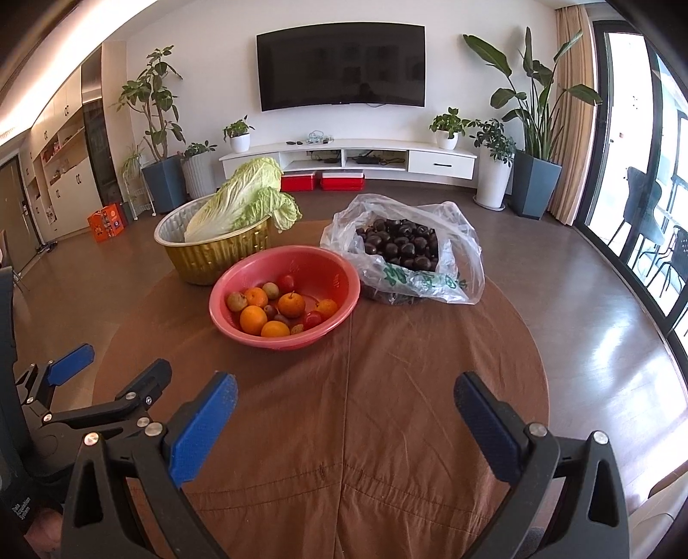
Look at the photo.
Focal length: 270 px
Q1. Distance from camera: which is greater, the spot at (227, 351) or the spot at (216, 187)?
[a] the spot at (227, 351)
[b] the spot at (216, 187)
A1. b

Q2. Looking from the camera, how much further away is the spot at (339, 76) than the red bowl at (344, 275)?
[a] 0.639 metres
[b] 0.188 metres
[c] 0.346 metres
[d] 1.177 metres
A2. d

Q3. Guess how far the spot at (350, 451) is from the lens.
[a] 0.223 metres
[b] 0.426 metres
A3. a

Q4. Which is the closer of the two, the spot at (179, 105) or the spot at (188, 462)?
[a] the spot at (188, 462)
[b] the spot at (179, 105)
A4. a

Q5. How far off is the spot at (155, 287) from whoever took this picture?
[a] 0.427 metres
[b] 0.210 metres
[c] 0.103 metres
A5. a

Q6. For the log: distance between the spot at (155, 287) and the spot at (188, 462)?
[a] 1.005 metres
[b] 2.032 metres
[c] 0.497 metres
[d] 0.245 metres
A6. c

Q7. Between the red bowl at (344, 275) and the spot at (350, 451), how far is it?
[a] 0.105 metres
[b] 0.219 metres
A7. b

